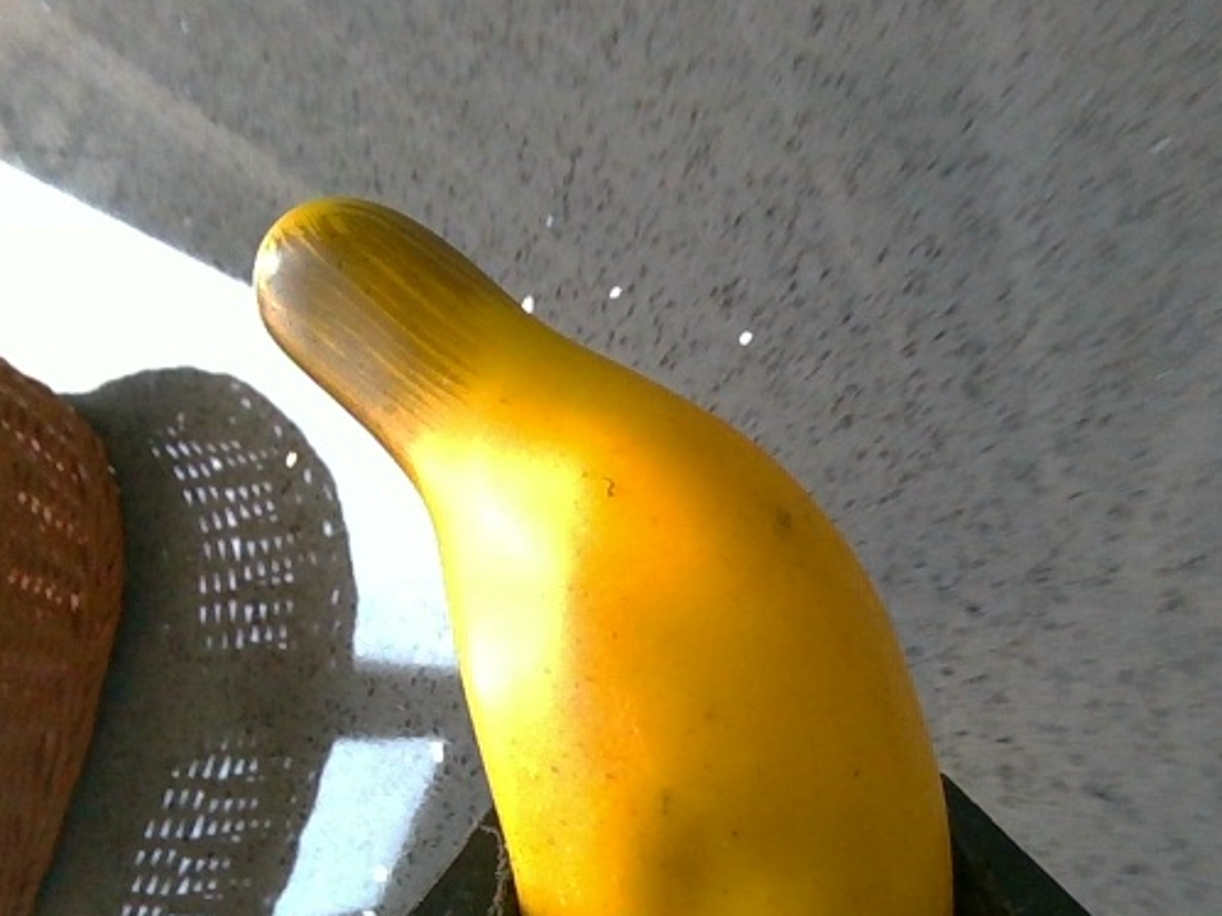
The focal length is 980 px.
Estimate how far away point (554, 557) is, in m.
0.08
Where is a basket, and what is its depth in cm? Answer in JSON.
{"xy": [15, 569], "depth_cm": 27.6}
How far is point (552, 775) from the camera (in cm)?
7.4
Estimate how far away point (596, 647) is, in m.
0.07
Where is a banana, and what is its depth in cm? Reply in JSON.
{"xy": [706, 750], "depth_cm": 7.1}
